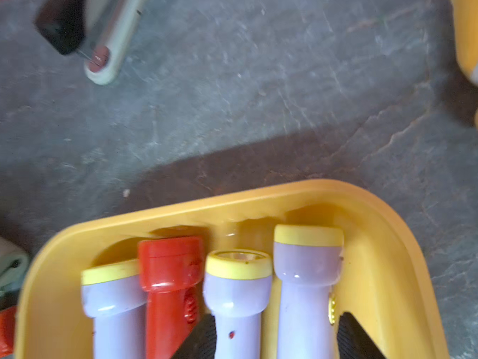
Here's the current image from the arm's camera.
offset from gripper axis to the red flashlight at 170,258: left by 72 millimeters / down by 21 millimeters
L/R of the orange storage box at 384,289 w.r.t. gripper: right
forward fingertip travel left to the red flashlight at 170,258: 65 millimeters
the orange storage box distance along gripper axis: 57 millimeters
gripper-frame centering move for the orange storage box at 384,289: right by 76 millimeters / down by 39 millimeters
